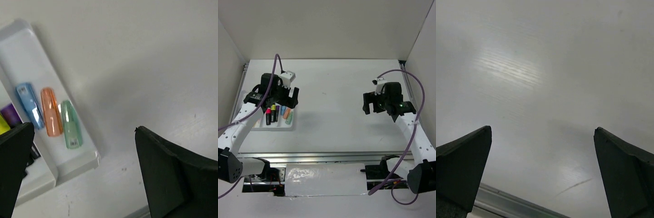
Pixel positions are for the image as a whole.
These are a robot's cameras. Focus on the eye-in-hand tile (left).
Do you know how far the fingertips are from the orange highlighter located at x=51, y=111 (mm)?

177 millimeters

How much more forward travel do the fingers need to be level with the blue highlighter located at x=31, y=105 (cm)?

12.2 centimeters

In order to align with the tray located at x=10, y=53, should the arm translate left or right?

left

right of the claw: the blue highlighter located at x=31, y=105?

no

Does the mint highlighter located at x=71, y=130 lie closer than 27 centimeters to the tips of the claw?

yes

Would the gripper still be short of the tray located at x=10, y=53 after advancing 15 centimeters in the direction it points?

yes

